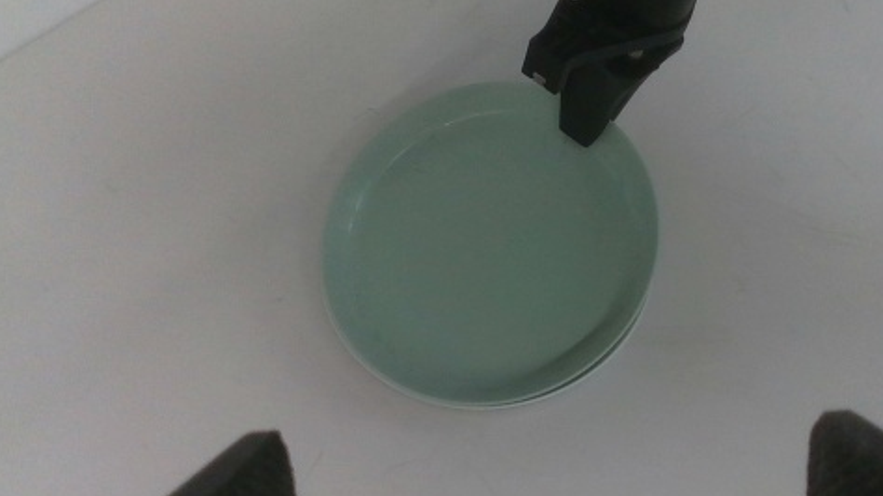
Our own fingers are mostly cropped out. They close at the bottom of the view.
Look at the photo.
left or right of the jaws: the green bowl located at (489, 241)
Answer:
left
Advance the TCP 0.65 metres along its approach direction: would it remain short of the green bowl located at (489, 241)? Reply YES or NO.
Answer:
NO
